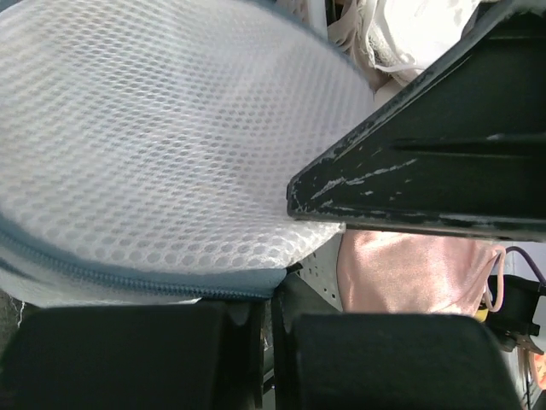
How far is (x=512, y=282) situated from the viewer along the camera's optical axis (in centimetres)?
39.3

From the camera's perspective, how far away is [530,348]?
38.2 centimetres

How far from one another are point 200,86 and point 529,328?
0.43 m

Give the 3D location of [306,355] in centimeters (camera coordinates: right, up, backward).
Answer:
(0.3, -1.4, -3.2)

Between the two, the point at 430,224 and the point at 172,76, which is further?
the point at 172,76

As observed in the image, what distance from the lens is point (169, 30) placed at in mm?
152

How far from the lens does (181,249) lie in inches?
3.57

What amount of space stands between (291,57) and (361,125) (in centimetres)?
8.3

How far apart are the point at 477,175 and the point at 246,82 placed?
105mm

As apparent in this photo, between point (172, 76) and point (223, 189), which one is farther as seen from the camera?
point (172, 76)

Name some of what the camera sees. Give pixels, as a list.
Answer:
- mesh [153, 154]

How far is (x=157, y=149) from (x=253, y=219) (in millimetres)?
43

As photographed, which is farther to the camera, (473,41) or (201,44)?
(201,44)

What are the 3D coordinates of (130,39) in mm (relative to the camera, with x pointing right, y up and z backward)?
(-63, 74, -144)

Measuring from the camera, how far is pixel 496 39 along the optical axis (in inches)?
3.61

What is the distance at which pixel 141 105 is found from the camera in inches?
5.02

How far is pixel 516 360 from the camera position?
2.433ft

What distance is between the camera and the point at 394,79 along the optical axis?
274 mm
